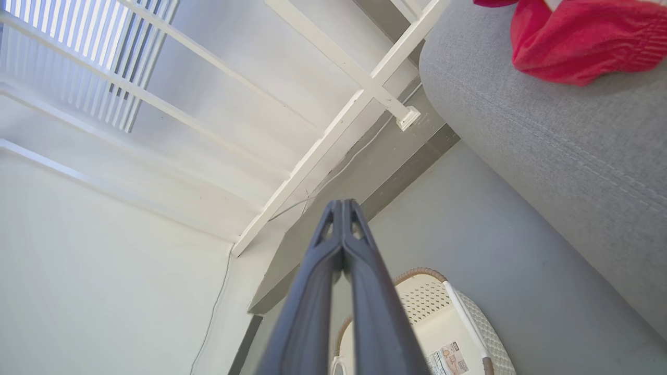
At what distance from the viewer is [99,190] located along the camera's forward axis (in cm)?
82.8

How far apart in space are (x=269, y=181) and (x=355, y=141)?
0.42m

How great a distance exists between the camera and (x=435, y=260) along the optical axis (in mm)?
587

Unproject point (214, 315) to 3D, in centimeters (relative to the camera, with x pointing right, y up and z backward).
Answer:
(-48.7, -52.5, -101.9)

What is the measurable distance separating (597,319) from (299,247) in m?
0.83

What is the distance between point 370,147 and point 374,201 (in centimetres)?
22.6

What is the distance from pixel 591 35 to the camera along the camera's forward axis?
137mm

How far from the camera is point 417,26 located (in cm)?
63.7

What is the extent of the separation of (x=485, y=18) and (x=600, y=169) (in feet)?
0.72

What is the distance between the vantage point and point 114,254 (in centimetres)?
84.7

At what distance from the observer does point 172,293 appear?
3.086 ft

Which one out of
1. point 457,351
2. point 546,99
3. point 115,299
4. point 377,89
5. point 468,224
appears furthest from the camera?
point 115,299

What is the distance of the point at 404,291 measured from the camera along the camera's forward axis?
47.5 cm

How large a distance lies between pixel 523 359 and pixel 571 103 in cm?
40.8

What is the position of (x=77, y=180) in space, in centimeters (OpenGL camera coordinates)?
(-84.5, 1.9, -79.9)

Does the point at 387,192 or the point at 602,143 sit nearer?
the point at 602,143

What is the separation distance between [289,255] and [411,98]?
0.75 meters

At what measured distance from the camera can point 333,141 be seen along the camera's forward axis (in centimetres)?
80.8

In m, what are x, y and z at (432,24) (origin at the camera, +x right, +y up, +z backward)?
(0.252, 0.415, -0.636)

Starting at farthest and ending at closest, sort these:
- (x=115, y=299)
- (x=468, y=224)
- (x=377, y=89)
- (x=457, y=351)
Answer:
(x=115, y=299) → (x=377, y=89) → (x=468, y=224) → (x=457, y=351)

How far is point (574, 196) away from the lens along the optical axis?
0.19 meters

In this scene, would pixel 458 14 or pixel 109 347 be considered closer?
pixel 458 14

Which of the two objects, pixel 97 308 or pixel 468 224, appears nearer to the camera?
pixel 468 224
